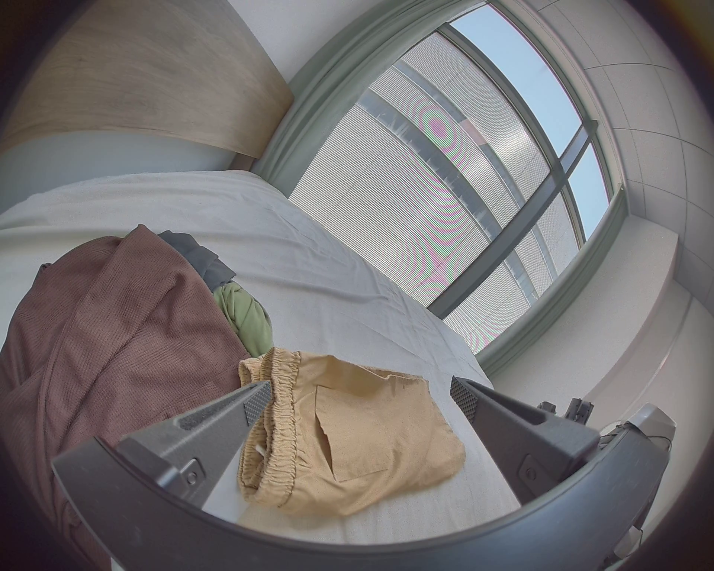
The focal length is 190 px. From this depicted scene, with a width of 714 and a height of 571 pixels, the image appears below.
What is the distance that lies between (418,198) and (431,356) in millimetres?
937

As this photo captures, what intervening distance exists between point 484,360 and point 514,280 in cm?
77.1

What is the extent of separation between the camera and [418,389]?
1.470ft

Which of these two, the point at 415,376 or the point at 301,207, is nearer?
the point at 415,376

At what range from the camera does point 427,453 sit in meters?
0.256

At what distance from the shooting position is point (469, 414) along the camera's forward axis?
7.0 cm

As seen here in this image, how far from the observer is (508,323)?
152.3cm

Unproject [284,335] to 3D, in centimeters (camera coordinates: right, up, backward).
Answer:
(-12.4, -8.5, -31.3)

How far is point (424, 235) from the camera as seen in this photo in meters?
1.236

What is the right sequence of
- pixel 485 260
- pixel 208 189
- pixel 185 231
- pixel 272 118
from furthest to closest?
pixel 485 260, pixel 272 118, pixel 208 189, pixel 185 231

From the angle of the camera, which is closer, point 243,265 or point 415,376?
point 243,265

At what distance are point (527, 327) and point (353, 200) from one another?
1865 millimetres

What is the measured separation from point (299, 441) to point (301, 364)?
8.0 centimetres

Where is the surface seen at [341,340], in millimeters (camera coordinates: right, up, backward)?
(-35, -118, -409)

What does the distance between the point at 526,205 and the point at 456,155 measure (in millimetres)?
736

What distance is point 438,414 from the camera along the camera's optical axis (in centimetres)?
42.0

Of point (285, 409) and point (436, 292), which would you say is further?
point (436, 292)

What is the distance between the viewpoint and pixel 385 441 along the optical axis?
0.234 meters

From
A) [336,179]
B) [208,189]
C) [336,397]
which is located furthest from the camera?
[336,179]

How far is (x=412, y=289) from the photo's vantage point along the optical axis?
1.419 m

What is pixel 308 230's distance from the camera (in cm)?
80.4

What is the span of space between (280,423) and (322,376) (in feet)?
0.307

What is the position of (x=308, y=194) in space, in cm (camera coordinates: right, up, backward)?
(-28.8, 54.6, -105.6)
